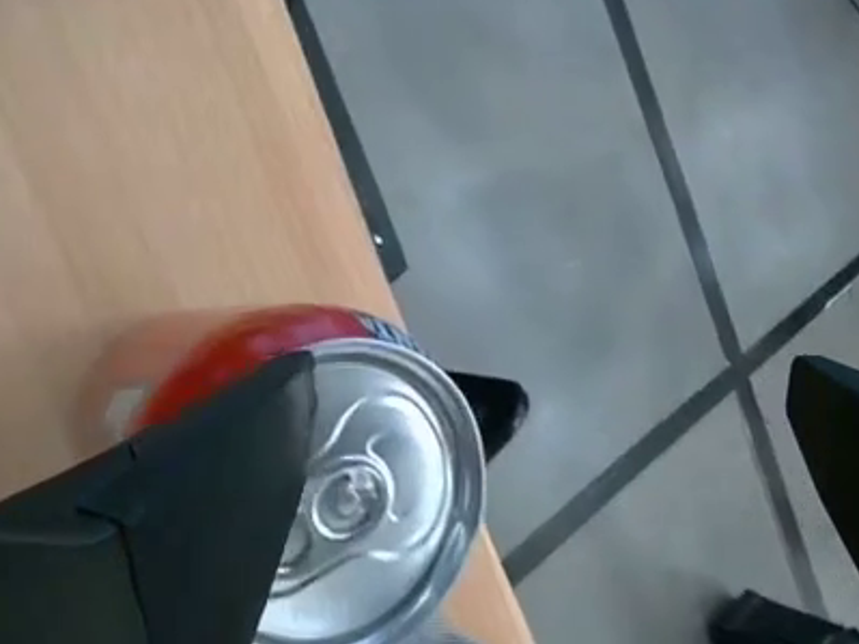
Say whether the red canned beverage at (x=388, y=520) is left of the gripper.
yes

